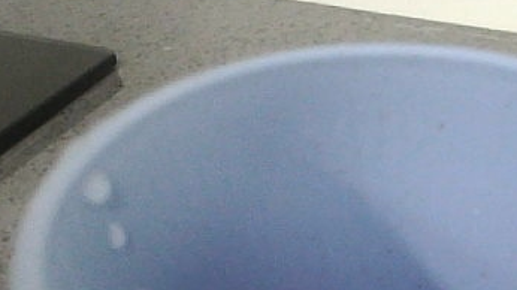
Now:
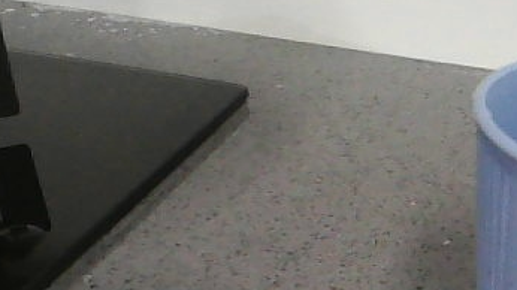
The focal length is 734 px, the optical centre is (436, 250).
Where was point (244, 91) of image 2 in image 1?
[108, 60]
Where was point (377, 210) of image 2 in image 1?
hidden
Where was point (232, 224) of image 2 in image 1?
hidden
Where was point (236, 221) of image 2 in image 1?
hidden
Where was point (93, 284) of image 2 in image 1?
out of view
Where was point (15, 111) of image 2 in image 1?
out of view
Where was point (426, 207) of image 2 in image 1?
hidden
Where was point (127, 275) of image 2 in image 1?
out of view
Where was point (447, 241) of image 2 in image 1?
hidden
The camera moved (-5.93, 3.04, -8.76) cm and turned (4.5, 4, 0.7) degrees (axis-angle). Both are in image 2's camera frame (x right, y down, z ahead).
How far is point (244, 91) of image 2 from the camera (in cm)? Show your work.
Match in image 1: (108, 60)
Lens distortion: small
With the camera's turn undone = (108, 60) rotated by (-4.5, -4, -0.7) degrees = (49, 119)
Shift in x = 49 − 244 = -195 px
Pixels from centre = 49 − 436 = -387 px
Depth = (focal length × move right − pixels from centre × move ahead) ÷ shift = (734 × (-5.93) − (-387) × (-8.76)) ÷ (-195) = (-4352.62 − 3390.12) ÷ (-195) = -7742.74 ÷ (-195) = 39.7 cm
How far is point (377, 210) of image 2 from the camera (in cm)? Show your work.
Match in image 1: hidden, so can't triangulate
Depth by eye ≈ 33.2 cm
